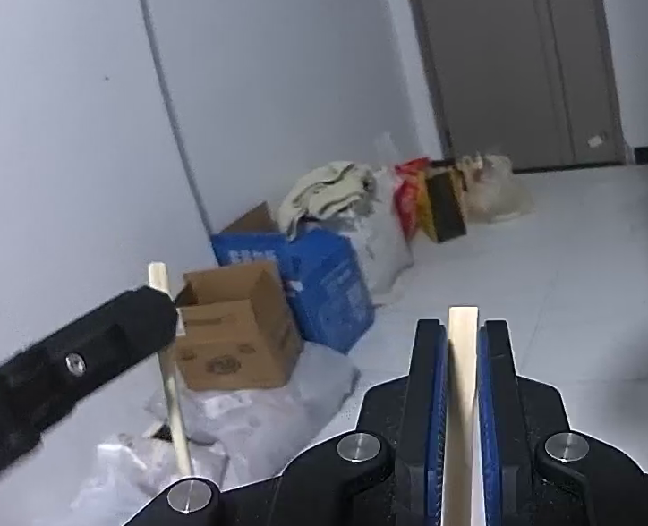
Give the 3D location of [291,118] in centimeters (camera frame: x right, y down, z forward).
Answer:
(-11.2, -44.8, 170.0)

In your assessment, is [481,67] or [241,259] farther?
[481,67]

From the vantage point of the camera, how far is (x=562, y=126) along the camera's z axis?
2.160 m

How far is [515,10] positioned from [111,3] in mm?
1660

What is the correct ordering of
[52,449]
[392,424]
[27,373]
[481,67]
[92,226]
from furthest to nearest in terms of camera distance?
1. [481,67]
2. [92,226]
3. [52,449]
4. [27,373]
5. [392,424]

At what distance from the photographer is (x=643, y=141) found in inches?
78.19

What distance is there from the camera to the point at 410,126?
2403 millimetres

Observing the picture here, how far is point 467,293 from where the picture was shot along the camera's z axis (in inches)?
60.54

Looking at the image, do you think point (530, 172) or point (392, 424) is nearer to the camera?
point (392, 424)

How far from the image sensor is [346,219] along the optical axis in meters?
1.460

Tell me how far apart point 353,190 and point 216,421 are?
2.252 ft

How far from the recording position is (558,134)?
7.175 ft

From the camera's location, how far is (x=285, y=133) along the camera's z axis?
5.490ft

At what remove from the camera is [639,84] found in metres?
1.878

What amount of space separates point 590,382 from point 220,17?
4.327 feet

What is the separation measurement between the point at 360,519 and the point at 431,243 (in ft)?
6.117

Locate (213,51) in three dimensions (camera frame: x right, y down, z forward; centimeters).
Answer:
(-32.3, -55.6, 140.8)

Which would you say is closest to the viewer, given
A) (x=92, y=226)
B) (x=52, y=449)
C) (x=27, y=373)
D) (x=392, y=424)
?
(x=392, y=424)

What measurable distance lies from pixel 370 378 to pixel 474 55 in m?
1.584

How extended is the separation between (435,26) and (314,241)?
4.496 ft

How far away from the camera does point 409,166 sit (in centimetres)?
190.5

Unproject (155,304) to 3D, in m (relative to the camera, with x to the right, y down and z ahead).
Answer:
(-0.050, 0.013, 0.158)

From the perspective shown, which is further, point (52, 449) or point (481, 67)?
point (481, 67)
